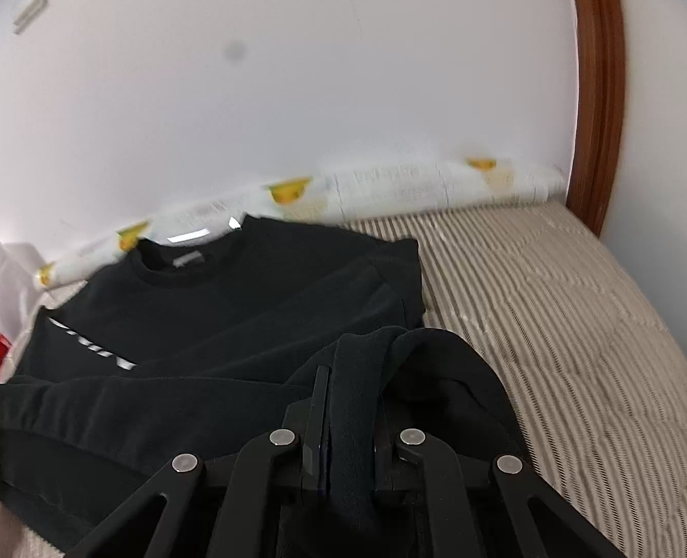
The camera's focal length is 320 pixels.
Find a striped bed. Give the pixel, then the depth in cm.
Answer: 570,315, 21.5 centimeters
